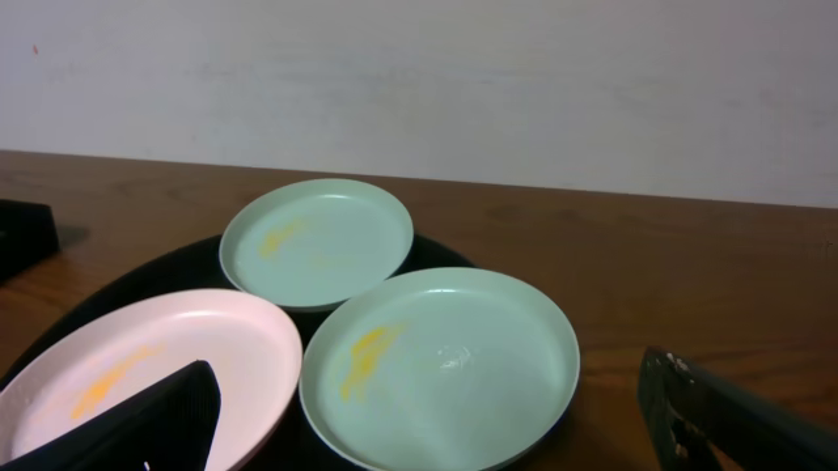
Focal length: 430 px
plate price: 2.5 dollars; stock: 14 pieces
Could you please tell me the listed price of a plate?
The listed price of a plate is 2.5 dollars.
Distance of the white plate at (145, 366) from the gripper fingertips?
29.2 centimeters
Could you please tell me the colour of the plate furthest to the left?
Pale pink
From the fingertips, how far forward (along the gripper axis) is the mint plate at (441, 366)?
16.3 centimeters
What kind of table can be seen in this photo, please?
It is a brown table with a wood-grain surface.
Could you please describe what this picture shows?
Three pastel plates with yellow smears sit over a dark round surface on a brown wooden table, with a pale wall behind and dark gripper fingers at the bottom edges.
